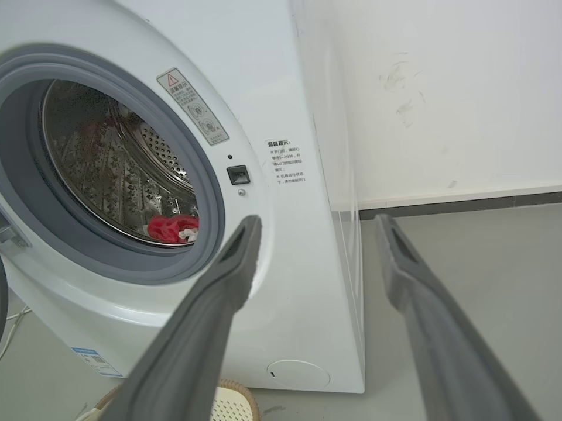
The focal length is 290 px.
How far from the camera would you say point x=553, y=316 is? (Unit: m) 0.537 m
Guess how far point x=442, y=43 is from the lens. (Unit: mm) 673 mm
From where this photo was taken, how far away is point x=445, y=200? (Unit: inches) 34.7 in
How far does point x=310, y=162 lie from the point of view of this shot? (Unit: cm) 28.7 cm
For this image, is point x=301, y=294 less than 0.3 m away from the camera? No
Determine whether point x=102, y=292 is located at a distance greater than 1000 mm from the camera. No
